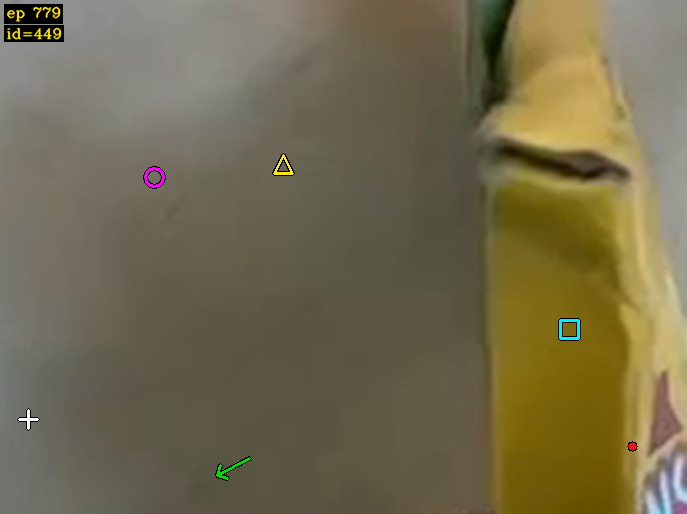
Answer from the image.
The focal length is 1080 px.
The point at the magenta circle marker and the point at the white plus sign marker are 1 inch apart.
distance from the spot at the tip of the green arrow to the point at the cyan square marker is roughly 2 inches
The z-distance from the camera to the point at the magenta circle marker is 4 inches.
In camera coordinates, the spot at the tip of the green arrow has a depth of 4 inches.
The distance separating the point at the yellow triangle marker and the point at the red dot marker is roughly 2 inches.
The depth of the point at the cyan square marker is 3 inches.
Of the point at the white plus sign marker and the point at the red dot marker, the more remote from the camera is the point at the white plus sign marker.
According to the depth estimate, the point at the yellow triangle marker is 4 inches from the camera.
